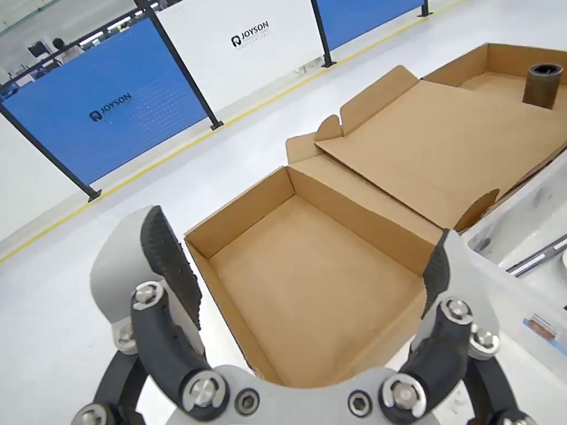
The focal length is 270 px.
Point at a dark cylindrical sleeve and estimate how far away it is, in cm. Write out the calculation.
Location: (542, 83)
Edge pixels: (526, 81), (558, 88)
Size in the image = sqrt((558 - 526)^2 + (88 - 81)^2) = 33 px
Physical size: about 5.2 cm
Distance = focal length * physical size / size in the image = 270 * 5.2 / 33 = 42.5 cm
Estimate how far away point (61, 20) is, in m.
2.679
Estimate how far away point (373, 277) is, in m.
0.347
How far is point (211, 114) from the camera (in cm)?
257.9
